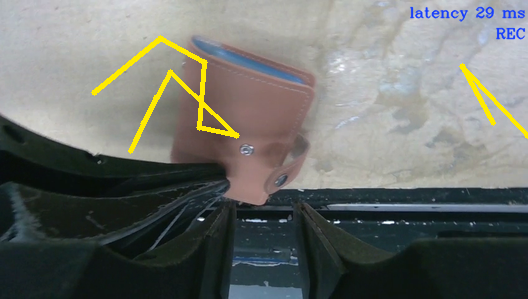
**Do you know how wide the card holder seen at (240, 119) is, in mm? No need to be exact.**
about 89 millimeters

